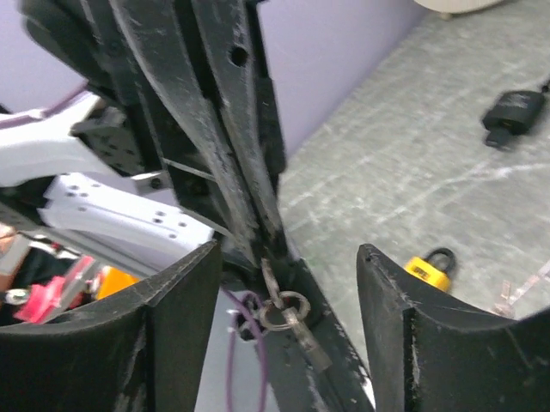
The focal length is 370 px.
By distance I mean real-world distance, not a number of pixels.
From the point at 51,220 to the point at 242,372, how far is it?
315 mm

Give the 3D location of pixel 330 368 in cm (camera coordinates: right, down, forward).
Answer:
(6.5, 19.0, 43.0)

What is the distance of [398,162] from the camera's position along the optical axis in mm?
535

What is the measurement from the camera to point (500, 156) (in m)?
0.42

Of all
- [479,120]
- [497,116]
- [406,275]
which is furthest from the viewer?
[479,120]

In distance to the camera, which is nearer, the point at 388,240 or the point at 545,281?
the point at 545,281

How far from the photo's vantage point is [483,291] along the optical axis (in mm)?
352

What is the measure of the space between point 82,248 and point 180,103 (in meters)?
0.66

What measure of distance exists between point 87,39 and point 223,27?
116 mm

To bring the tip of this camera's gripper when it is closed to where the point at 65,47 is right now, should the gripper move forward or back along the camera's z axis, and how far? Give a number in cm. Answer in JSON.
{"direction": "forward", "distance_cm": 8.3}

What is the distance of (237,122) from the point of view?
0.14m

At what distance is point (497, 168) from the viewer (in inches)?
16.22

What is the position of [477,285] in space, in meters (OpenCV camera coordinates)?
(0.204, 0.080, 0.360)

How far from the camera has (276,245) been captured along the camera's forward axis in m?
0.13

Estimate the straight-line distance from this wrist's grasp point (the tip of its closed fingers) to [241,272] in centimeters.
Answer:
33.2

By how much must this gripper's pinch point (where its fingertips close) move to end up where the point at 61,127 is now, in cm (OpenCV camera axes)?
(-18.3, -8.3, 17.3)

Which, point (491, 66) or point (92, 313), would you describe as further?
point (491, 66)

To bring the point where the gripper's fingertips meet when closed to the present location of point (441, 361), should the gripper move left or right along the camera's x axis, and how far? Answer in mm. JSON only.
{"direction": "right", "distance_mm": 20}

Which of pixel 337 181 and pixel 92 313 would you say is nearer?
pixel 92 313

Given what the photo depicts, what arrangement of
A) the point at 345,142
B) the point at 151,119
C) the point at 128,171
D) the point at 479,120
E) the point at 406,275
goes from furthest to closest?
the point at 345,142
the point at 479,120
the point at 128,171
the point at 151,119
the point at 406,275

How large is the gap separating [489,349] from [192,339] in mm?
87

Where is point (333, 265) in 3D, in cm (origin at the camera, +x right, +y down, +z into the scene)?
(8.3, 8.3, 51.6)

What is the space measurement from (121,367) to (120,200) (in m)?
0.43

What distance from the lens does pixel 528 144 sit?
1.313ft

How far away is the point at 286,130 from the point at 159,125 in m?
0.61

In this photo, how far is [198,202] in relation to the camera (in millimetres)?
177

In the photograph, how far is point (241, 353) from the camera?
548 mm
